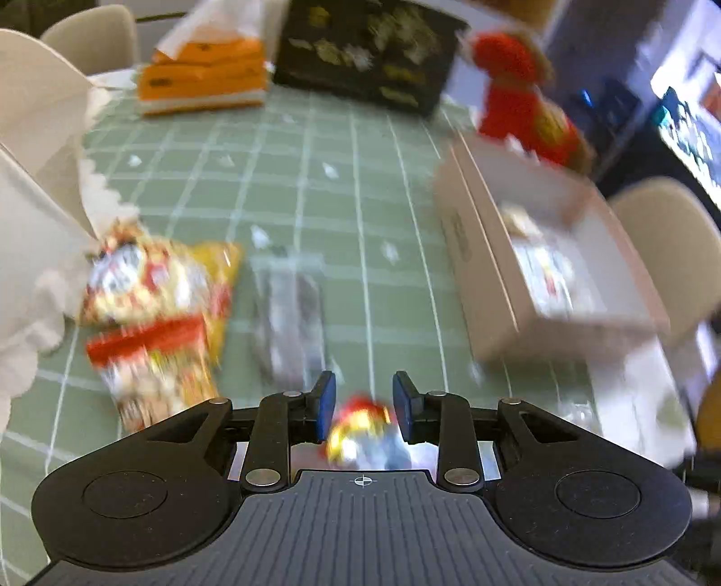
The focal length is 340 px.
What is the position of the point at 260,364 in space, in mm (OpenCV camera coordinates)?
(-59, 39, 189)

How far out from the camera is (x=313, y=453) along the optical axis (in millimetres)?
167

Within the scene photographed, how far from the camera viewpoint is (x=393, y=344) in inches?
8.58

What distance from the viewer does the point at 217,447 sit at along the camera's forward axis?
0.235ft

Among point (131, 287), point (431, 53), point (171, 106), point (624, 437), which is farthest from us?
point (431, 53)

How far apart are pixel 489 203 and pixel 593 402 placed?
19.0cm

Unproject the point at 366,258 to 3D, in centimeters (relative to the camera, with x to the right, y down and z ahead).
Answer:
(0.4, -2.9, 25.2)

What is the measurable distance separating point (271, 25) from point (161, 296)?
412 mm

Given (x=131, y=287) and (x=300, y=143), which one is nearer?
(x=131, y=287)

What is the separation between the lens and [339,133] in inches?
13.59

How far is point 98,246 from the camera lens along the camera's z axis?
0.186 m

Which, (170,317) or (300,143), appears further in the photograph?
(300,143)

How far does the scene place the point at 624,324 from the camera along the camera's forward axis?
0.627 feet

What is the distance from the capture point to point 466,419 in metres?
0.084

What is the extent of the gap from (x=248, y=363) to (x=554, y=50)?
10.431 ft

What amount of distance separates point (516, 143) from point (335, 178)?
0.869 ft

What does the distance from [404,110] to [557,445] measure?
453 mm

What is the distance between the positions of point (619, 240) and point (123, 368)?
0.439 m

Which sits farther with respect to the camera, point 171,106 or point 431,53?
point 431,53

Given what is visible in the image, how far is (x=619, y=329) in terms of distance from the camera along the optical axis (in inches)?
7.72

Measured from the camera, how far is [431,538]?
4.3 cm

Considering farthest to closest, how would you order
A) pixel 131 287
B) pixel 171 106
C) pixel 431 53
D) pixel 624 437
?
1. pixel 431 53
2. pixel 171 106
3. pixel 624 437
4. pixel 131 287

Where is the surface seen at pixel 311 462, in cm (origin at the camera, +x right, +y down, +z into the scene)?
(-2.7, 8.8, 16.4)
